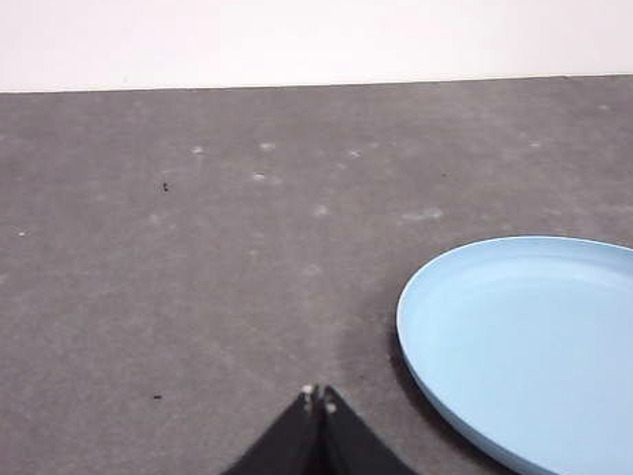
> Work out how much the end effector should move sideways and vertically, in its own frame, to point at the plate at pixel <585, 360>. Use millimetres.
136 to the right, 78 down
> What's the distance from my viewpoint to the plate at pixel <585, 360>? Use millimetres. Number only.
321
